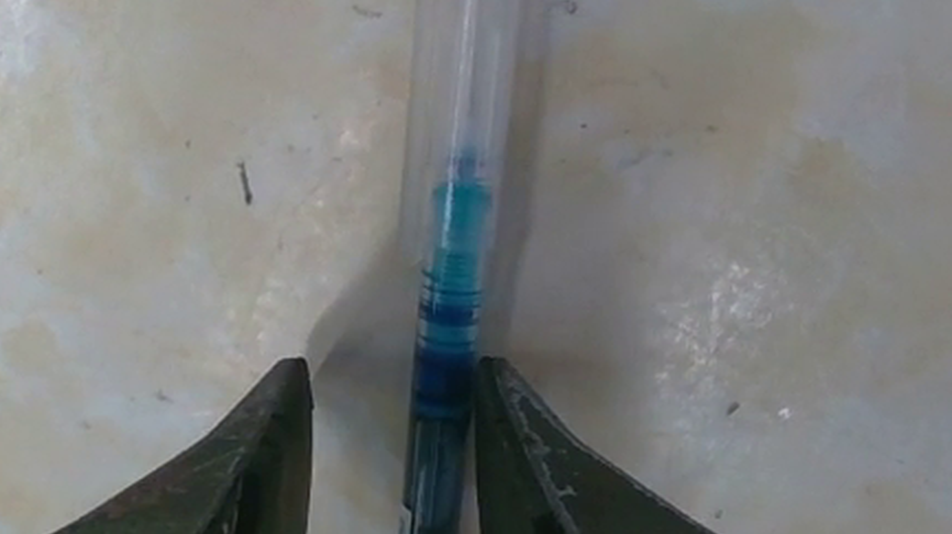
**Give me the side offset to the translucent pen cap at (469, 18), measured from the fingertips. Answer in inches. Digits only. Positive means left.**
-0.4

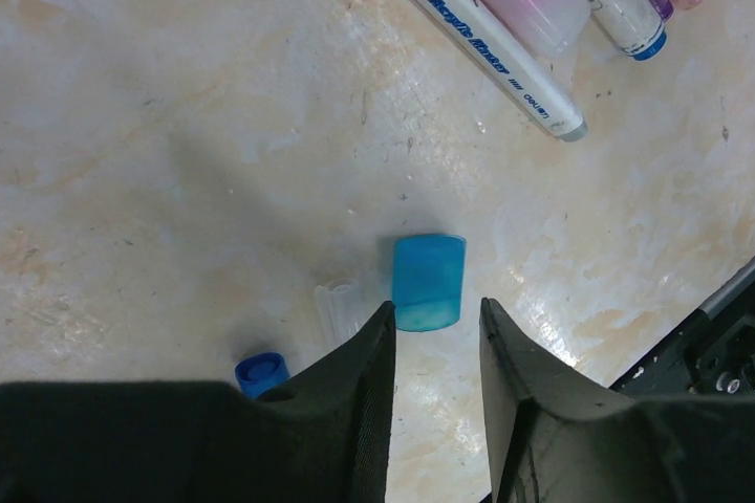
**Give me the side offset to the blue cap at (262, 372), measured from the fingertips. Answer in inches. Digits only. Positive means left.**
2.3

